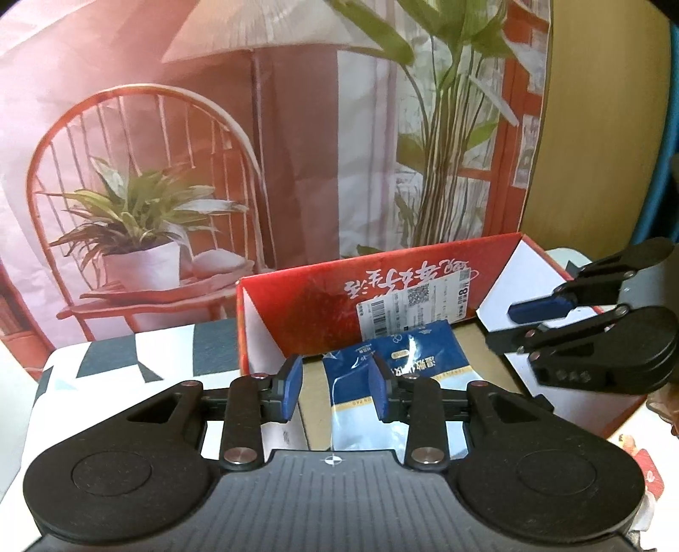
Q1. Where in the image do you see a black-and-white patterned cloth, and how far from the camera (in inches)? Don't guess: give "skip" if it isn't shown.
A1. (127,361), 13.3 inches

Q2. Estimate the camera's range to the white shipping label. (Unit: inches)
Don't guess: give "skip" if it isn't shown.
A2. approximately 12.2 inches

Q3. What's the range from the camera to point (183,328) in inches?
A3. approximately 15.4 inches

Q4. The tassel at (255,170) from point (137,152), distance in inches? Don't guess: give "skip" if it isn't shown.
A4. skip

Q5. How far away from the viewer does the open red cardboard box at (323,305) sit in inches? Don't guess: give "skip" if it isn't shown.
A5. approximately 11.2 inches

Q6. the depth at the soft blue-and-white packet in inches? Don't guess: give "skip" if it isn't shown.
A6. approximately 10.8 inches

Q7. Work out how far point (130,422) is from the camera's viewpoint. (Unit: inches)
A7. approximately 2.4 inches

